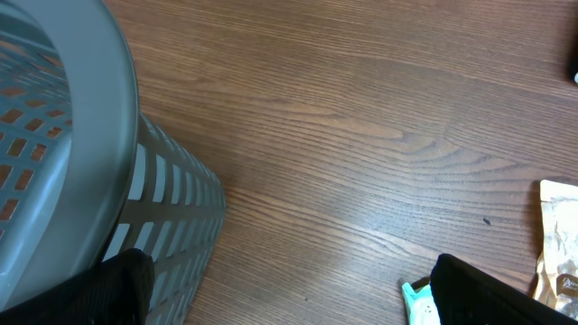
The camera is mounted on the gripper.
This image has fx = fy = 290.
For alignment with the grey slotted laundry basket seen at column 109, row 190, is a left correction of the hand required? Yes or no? yes
